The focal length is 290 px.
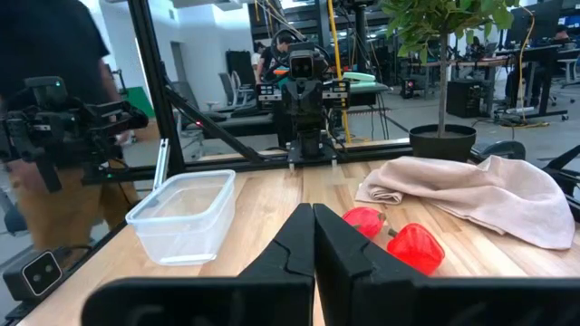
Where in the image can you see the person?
[68,45]

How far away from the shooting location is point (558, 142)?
2.686 meters

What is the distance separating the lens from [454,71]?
428.5 cm

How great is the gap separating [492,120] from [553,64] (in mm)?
776

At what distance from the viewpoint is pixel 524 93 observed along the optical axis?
341.1cm

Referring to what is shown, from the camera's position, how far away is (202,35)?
398.6 centimetres

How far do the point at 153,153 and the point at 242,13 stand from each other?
3682mm

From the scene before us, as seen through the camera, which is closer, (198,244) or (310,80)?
(198,244)

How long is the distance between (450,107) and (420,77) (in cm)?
91.1

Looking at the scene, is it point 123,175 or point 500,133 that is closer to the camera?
point 123,175

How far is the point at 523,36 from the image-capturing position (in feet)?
10.796

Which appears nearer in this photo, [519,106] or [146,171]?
[146,171]

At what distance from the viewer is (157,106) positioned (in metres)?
0.714

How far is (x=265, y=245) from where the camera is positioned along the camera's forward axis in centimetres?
44.1

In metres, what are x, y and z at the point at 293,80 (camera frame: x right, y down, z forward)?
(0.010, -0.166, 0.574)

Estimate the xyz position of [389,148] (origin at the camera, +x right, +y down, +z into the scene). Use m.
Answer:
(0.271, -0.044, 0.788)

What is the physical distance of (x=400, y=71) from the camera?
481.8 centimetres

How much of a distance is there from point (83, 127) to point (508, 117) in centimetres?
412.2
